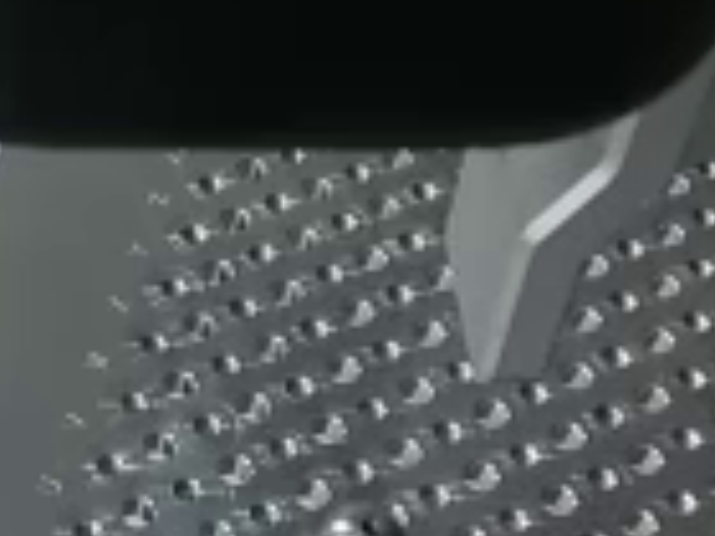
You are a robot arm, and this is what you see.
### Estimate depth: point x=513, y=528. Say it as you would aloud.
Four hundred five millimetres

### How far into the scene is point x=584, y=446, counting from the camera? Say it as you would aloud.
Four hundred twenty-two millimetres

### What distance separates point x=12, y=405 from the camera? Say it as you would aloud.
Three hundred ninety-two millimetres

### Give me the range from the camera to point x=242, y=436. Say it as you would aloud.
Four hundred one millimetres

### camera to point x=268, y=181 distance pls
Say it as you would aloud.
Four hundred fifty-five millimetres

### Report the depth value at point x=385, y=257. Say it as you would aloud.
Four hundred forty-eight millimetres

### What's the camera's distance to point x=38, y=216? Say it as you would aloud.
Four hundred thirty millimetres

